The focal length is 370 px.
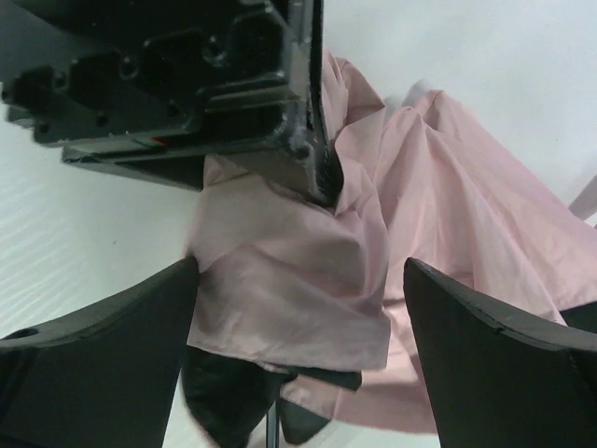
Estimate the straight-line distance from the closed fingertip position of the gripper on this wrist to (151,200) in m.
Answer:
0.08

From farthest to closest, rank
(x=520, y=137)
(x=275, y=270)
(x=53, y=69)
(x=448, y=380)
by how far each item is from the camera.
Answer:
(x=520, y=137)
(x=275, y=270)
(x=448, y=380)
(x=53, y=69)

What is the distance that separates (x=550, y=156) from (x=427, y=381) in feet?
0.79

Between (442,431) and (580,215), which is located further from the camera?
(580,215)

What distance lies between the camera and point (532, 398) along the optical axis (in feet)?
0.21

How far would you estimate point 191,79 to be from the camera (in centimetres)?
6.9

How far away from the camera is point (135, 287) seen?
11.0cm

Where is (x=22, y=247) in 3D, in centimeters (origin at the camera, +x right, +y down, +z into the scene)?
(-11.9, 1.0, 15.6)

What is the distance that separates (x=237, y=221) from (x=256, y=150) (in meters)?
0.06

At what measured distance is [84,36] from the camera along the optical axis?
0.240 ft

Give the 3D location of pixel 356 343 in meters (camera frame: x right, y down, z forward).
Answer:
(0.021, 0.045, 0.136)

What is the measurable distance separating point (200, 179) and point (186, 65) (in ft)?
0.27

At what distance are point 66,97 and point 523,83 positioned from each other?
0.947 ft

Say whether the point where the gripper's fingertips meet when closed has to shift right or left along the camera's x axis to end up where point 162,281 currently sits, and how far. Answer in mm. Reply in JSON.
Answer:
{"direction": "left", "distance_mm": 42}

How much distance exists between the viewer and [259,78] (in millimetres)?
65

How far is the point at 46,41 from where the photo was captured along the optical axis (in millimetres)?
76

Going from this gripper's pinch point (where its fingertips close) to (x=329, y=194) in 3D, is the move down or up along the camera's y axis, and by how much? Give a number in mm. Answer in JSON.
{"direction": "up", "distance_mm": 28}

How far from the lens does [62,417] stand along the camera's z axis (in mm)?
67

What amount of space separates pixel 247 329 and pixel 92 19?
0.337 feet

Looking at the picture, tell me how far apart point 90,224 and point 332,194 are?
112mm

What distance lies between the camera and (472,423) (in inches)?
3.47

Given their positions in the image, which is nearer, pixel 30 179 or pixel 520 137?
pixel 30 179

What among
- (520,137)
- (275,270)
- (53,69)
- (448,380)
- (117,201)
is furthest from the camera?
(520,137)

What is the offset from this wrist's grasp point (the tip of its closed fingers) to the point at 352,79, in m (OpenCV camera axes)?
(0.026, -0.085, 0.023)

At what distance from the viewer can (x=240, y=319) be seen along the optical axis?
135 millimetres

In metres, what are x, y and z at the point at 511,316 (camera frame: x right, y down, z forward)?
(0.050, 0.022, 0.086)

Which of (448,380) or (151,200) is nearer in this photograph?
(448,380)
